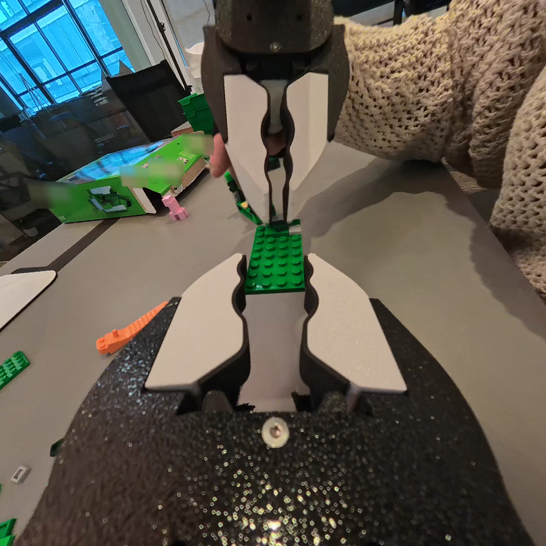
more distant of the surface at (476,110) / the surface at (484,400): the surface at (476,110)
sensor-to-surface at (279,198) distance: 35.7 centimeters
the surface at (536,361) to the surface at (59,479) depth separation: 8.7 centimeters
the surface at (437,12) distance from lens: 226.5 centimeters
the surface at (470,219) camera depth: 22.5 centimeters
